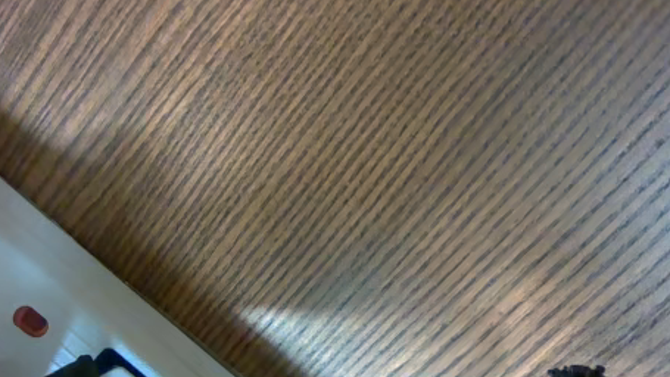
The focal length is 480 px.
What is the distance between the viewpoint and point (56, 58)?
11.1 cm

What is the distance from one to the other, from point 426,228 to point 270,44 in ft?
0.174

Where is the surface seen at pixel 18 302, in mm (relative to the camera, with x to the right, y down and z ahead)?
(-67, 24, 99)

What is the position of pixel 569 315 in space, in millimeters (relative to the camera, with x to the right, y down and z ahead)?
(53, 29, 107)

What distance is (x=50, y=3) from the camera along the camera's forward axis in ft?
0.358

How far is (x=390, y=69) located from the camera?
10.3 centimetres

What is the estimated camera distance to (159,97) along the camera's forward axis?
0.110 metres

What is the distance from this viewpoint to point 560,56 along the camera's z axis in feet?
0.323

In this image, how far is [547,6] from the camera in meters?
0.097

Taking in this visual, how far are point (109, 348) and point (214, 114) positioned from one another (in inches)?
2.21

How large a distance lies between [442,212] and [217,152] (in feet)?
0.174

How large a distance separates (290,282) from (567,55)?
0.254ft

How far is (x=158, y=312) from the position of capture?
115mm

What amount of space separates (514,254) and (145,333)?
0.085 m

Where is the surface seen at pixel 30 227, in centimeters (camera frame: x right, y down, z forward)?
(-7.0, 0.9, 10.8)

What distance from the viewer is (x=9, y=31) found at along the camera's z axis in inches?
4.38

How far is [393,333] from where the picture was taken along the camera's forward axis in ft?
0.368

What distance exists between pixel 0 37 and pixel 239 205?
6.8 cm
